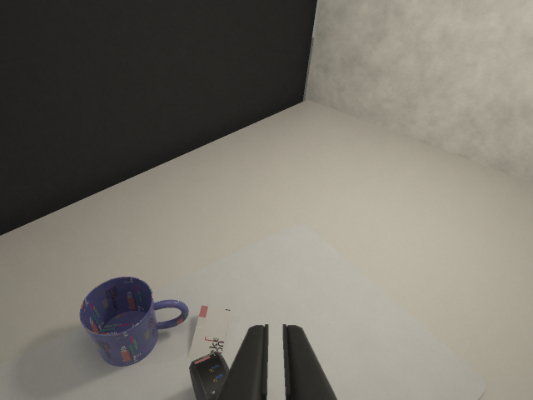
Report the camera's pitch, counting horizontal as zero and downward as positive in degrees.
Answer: 38 degrees
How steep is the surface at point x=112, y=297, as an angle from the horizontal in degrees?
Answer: 88 degrees
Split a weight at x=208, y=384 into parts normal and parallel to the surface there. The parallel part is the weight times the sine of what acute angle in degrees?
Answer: 3 degrees
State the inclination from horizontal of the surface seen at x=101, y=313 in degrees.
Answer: 88 degrees
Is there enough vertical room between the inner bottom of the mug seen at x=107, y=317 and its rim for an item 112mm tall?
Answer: no
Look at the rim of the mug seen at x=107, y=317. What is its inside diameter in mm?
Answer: 79mm
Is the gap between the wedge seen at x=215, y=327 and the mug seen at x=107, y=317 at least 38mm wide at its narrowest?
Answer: no
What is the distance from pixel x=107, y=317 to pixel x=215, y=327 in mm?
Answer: 146mm
